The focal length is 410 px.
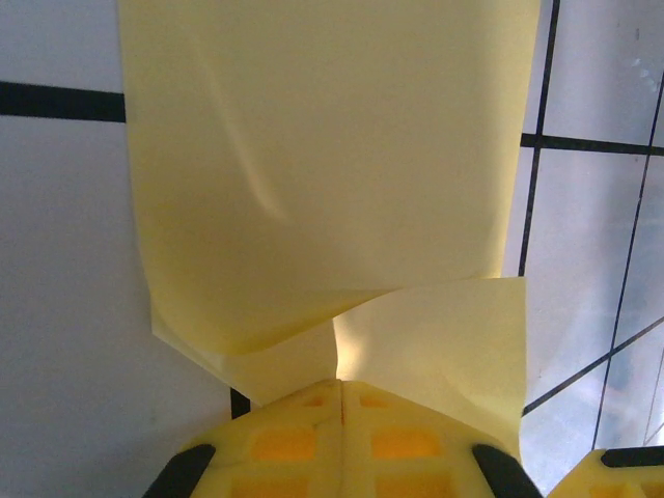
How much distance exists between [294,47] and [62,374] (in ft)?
0.211

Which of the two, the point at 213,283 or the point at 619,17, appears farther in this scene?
the point at 619,17

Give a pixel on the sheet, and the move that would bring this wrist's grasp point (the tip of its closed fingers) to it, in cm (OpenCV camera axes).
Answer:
[311, 156], offset (-0.5, -5.2, -1.6)

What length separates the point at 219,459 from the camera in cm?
6.1

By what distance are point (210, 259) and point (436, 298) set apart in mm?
63

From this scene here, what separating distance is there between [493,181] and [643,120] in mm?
111

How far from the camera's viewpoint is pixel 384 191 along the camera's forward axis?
0.091m

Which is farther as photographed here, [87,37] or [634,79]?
[634,79]

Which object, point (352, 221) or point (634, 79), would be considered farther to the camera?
point (634, 79)

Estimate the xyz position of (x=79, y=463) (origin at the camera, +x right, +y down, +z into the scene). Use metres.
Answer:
(-0.039, 0.033, 0.064)

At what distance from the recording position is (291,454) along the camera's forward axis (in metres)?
0.072

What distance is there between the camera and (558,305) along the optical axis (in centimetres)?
15.8

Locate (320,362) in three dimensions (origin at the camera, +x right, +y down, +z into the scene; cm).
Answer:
(-0.2, 2.4, 8.8)

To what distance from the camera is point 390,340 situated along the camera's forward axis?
100 mm

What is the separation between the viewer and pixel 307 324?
0.084 meters

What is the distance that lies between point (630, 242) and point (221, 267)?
0.202m

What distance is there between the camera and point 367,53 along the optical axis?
0.267 ft

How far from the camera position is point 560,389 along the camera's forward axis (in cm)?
17.6
